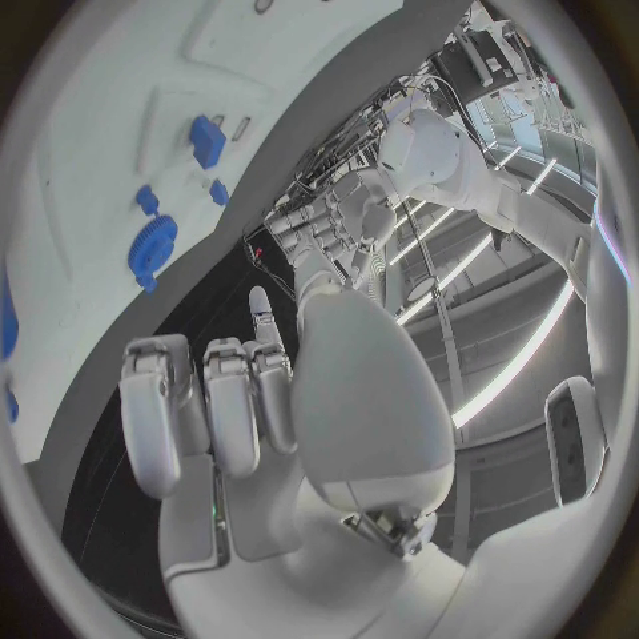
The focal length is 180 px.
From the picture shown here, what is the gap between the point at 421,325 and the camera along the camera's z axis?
127.23 inches

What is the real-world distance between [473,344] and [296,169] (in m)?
3.36

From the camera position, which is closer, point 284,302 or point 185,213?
point 185,213

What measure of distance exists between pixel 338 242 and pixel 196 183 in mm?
207

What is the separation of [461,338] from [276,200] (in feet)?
11.01

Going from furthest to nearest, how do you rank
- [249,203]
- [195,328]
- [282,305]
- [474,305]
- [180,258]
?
[474,305] > [282,305] > [195,328] > [249,203] > [180,258]

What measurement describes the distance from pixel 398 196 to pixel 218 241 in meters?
0.39

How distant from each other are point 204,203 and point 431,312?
3.86m

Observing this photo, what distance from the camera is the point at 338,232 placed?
26.2 cm

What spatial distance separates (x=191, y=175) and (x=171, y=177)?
2.6cm

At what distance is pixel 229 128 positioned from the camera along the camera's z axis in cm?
10.8

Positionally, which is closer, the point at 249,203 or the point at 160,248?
the point at 160,248

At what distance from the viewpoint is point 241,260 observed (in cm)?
89.3

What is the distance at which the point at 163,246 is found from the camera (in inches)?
5.34

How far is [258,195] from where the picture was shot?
0.38 m

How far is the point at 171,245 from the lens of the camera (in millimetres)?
147

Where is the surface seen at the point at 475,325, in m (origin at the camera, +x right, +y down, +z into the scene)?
(2.817, 0.083, 2.383)

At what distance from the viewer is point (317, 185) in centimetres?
62.5

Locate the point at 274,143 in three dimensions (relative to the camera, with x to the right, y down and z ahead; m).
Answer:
(-0.061, -0.221, 0.227)

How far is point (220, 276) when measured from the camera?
809mm

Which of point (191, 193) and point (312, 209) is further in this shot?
point (312, 209)

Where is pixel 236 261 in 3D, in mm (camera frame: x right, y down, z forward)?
(-407, -243, 873)

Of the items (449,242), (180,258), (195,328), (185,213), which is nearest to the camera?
(185,213)
